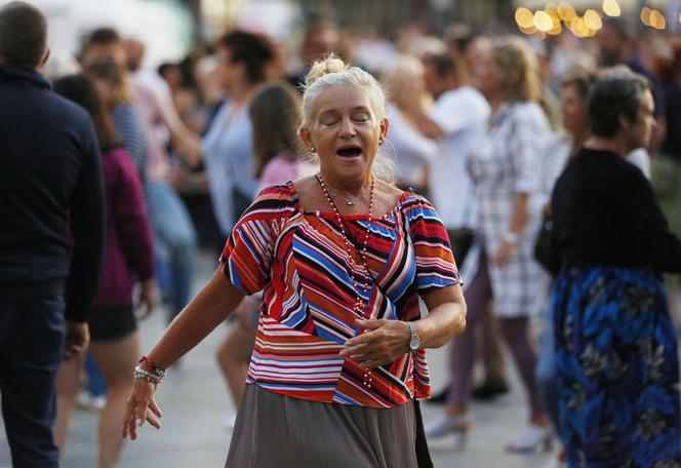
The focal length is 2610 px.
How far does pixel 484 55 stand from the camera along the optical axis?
15859 mm

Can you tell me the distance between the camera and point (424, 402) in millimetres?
16516

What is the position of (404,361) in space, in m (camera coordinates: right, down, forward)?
(0.18, 0.35, 7.23)

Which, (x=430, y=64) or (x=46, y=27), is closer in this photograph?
(x=46, y=27)

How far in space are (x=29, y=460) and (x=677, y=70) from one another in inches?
537

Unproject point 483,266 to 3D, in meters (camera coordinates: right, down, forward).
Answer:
(0.81, 0.18, 14.76)

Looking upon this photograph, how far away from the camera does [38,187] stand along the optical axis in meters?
9.41

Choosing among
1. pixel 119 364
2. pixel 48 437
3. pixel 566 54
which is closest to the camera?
pixel 48 437

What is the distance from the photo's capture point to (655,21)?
42.7 meters

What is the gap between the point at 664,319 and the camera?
10.5 m

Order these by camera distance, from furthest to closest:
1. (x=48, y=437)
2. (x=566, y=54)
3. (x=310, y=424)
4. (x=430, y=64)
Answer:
(x=566, y=54)
(x=430, y=64)
(x=48, y=437)
(x=310, y=424)

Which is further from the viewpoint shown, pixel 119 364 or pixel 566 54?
pixel 566 54

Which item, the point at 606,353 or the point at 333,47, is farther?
the point at 333,47

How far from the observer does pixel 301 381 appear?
7047 mm

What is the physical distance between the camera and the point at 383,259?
7164 millimetres

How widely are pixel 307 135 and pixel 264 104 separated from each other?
5.89 meters

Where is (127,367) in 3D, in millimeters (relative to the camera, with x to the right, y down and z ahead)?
(-959, 603, 11750)

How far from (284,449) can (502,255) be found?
23.7 feet

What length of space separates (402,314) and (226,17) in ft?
157

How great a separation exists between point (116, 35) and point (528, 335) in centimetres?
461

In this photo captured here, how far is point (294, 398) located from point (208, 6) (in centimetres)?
4854

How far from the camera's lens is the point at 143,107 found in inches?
758

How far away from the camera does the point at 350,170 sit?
7246 millimetres
